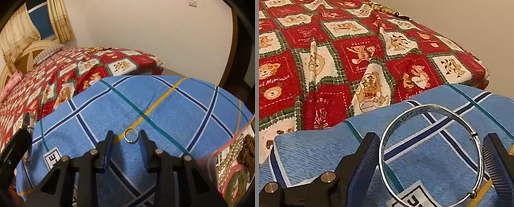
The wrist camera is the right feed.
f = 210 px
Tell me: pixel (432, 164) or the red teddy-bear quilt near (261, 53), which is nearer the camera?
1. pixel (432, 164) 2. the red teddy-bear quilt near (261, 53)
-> 1.
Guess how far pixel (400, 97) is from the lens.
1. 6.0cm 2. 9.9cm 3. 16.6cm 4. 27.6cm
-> 4.
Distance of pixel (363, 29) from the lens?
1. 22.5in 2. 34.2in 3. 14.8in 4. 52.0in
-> 3.
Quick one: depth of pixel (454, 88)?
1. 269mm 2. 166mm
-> 1.
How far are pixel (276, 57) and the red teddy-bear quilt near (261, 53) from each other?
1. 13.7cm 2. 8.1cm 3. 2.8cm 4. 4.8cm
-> 3.
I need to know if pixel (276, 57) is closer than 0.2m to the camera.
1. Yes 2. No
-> 2.
